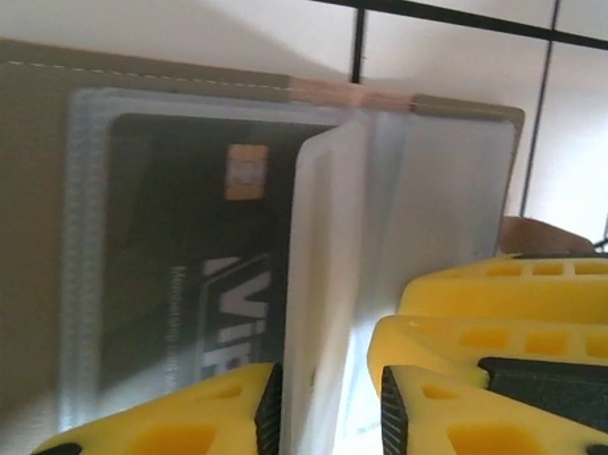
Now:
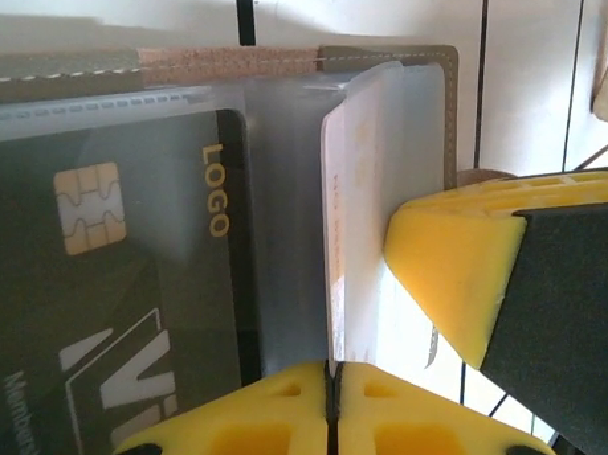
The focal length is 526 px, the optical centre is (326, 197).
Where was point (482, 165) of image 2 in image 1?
[528, 214]
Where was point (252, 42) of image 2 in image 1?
[358, 88]
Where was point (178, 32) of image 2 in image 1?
[310, 75]
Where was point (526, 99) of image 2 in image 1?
[576, 162]
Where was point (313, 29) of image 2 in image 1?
[403, 83]
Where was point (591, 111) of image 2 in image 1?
out of view
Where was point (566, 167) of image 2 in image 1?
out of view
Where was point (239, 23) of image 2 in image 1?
[351, 72]
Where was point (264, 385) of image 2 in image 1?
on the gripper
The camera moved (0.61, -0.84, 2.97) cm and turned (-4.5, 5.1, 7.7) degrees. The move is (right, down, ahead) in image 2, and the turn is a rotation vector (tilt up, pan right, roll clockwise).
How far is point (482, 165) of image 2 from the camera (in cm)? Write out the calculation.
Match in image 1: (528, 214)
Lens distortion: small
With the camera's turn undone = (528, 214) rotated by (4.5, -5.1, -7.7) degrees = (474, 149)
Shift in y = 149 − 165 = -16 px
Pixels from centre = 149 − 197 = -48 px
Depth = (focal length × move down − pixels from centre × move ahead) ÷ shift = (526 × (-0.84) − (-48) × 2.97) ÷ (-16) = (-441.84 − (-142.56)) ÷ (-16) = -299.28 ÷ (-16) = 18.7 cm
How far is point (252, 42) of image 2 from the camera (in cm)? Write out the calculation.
Match in image 1: (358, 88)
Lens distortion: small
With the camera's turn undone = (358, 88) rotated by (4.5, -5.1, -7.7) degrees = (293, 44)
Shift in x = 293 − 252 = 41 px
Pixels from centre = 293 − 326 = -33 px
Depth = (focal length × move right − pixels from centre × move ahead) ÷ shift = (526 × 0.61 − (-33) × 2.97) ÷ 41 = (320.86 − (-98.01)) ÷ 41 = 418.87 ÷ 41 = 10.2 cm
